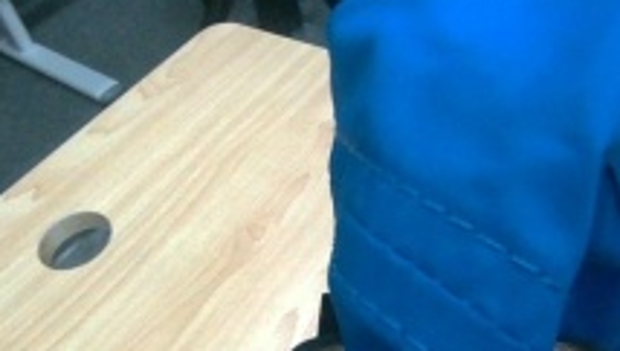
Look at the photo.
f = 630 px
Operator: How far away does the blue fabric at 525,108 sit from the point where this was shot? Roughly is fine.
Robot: 6 cm
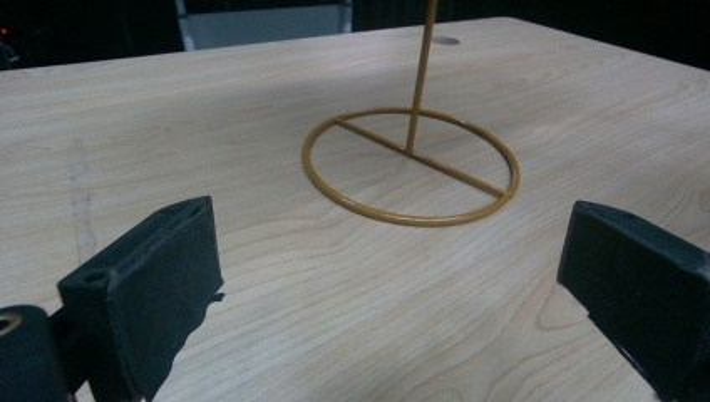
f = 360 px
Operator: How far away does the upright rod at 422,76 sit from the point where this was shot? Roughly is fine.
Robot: 24 cm
